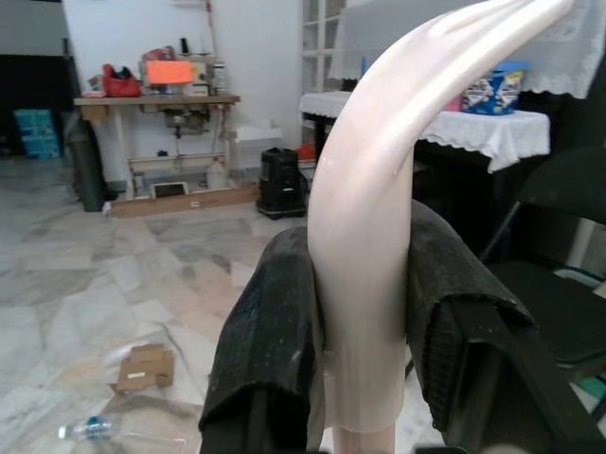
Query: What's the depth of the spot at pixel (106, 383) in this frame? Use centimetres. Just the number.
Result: 108.0
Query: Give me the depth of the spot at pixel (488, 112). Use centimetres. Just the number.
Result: 129.0
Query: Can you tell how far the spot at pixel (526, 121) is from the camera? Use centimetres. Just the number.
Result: 121.6
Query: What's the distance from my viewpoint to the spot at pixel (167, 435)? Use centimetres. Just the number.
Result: 93.1
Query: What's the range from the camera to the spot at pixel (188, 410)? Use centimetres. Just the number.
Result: 100.0
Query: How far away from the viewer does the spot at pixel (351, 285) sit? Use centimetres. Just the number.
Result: 7.4
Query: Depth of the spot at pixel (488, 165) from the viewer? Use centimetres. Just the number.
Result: 128.5
